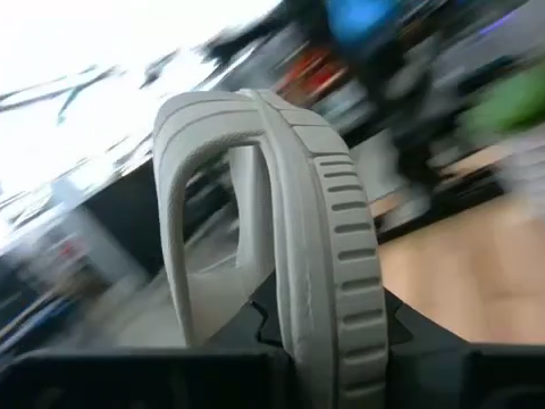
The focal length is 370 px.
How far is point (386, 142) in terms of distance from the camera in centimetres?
56.2

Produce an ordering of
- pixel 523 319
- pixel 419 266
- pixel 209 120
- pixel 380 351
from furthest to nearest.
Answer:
pixel 419 266, pixel 523 319, pixel 209 120, pixel 380 351

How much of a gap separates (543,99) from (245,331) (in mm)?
430

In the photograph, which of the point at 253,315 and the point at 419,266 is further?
the point at 419,266

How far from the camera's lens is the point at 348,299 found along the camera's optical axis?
6.5 cm

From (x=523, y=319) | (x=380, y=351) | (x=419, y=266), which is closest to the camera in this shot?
(x=380, y=351)

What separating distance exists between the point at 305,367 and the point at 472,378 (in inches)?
1.18

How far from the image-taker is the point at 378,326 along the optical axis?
63 mm

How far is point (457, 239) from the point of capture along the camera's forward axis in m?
0.514

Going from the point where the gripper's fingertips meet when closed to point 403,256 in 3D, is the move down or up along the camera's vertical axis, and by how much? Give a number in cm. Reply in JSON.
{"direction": "down", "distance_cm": 6.0}

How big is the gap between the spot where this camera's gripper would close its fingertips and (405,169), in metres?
0.503

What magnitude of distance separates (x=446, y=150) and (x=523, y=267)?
0.863 ft

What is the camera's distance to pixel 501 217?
0.487 metres

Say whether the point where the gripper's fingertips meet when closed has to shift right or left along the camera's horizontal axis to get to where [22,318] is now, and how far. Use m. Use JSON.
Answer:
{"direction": "left", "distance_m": 1.863}

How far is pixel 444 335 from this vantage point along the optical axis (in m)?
0.062

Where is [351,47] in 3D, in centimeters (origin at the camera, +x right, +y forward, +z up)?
(11.7, 54.5, 23.4)

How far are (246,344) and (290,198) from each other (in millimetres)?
29

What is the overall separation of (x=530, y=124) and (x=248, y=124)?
0.398m

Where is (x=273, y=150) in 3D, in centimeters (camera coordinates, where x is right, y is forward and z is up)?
(0.0, 8.3, 1.2)

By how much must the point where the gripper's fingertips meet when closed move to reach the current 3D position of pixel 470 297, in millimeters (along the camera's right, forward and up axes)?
(215, 306, -86)

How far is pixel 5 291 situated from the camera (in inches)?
106.28

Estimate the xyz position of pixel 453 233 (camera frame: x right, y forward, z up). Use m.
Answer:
(0.265, 0.530, -0.042)

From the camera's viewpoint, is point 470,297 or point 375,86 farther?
point 375,86

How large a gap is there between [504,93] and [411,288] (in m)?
0.264

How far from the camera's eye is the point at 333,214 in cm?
7.1

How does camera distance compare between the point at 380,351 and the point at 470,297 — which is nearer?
the point at 380,351

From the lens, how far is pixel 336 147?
0.279 feet
